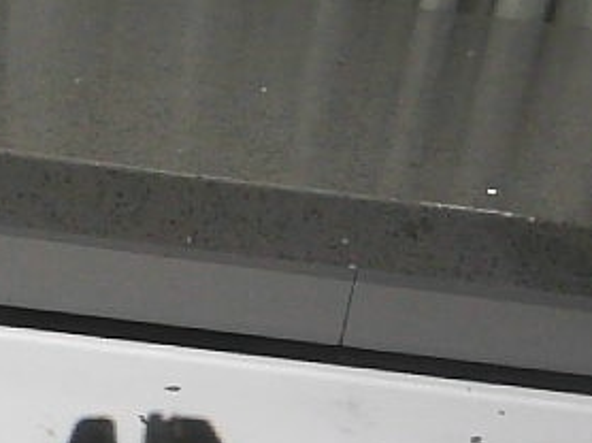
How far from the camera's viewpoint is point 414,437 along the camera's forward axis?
0.504m

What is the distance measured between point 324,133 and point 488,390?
6.79 inches

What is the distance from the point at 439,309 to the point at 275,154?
11.8cm

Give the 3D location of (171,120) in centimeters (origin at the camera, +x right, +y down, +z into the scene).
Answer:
(-7.1, -5.8, 59.8)

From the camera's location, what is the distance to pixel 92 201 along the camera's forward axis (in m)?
0.512

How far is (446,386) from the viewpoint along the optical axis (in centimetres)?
55.8

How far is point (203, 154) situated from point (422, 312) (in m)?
0.139

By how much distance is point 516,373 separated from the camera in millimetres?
574

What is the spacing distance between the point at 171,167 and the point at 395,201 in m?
0.111

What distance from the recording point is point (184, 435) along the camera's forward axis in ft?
0.365

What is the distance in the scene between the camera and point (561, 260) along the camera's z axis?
546mm

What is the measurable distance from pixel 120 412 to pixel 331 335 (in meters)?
0.134

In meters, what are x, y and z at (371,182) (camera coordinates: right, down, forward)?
(0.038, -0.020, 0.550)

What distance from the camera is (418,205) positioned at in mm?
529

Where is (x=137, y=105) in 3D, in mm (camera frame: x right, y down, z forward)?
(-93, -69, 615)

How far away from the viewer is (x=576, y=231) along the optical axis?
54.0 centimetres

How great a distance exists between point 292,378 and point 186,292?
70 millimetres

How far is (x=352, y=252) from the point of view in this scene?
0.535 m
